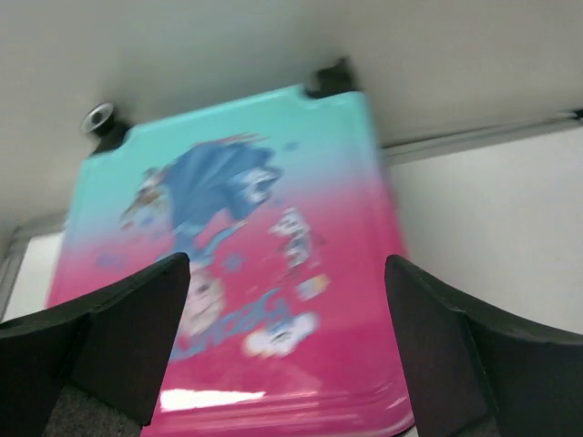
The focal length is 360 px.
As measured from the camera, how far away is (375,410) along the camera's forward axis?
0.819 feet

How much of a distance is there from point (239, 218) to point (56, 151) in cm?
45.5

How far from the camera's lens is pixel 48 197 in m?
0.73

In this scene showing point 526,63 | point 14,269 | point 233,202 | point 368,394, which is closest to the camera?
point 368,394

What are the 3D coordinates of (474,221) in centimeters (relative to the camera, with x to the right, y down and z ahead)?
(26.6, 0.9, 54.2)

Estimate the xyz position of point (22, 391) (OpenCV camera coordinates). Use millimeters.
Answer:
(-49, 31, 62)

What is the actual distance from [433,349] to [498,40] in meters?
0.51

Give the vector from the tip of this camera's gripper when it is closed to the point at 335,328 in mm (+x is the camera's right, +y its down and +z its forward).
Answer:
(34, 70, 134)

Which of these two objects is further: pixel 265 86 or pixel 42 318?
pixel 265 86

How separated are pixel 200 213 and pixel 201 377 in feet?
0.52

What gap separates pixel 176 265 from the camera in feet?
0.44

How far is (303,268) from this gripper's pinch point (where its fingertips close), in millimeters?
168

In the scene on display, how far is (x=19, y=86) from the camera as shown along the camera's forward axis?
48.7 cm

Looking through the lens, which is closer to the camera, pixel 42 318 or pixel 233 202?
pixel 42 318

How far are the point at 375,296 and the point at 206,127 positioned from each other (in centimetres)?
28.1

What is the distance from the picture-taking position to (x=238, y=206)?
363 millimetres

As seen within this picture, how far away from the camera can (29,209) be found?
77.2 cm

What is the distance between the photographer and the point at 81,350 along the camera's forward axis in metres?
0.08

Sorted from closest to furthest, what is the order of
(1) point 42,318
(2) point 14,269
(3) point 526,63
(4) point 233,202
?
(1) point 42,318 < (4) point 233,202 < (3) point 526,63 < (2) point 14,269

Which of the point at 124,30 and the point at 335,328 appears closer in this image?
the point at 335,328

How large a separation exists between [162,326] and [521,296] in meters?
0.50

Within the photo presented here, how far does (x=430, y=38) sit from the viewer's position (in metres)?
0.46

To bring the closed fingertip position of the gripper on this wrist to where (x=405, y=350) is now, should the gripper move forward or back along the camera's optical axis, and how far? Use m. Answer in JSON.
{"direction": "back", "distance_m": 0.029}

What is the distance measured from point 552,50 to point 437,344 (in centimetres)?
56.6

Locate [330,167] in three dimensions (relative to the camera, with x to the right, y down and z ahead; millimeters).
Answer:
(30, -48, 357)

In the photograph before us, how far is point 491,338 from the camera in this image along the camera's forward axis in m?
0.07

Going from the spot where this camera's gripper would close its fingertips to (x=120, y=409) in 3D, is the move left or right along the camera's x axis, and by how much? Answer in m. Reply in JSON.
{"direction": "left", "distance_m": 0.042}
